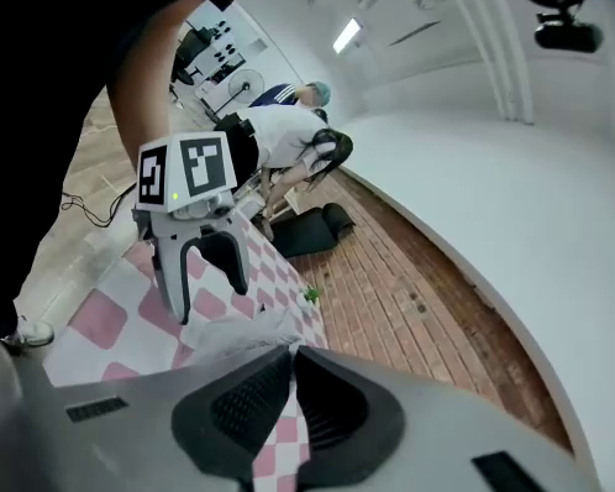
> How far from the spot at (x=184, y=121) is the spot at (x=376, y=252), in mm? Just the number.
3265
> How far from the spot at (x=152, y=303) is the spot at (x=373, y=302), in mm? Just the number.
853
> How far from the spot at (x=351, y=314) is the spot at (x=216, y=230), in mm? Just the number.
811
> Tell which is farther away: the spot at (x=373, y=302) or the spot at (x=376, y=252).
spot at (x=376, y=252)
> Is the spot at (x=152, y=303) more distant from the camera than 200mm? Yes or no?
yes
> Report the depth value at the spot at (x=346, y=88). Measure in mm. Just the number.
3582
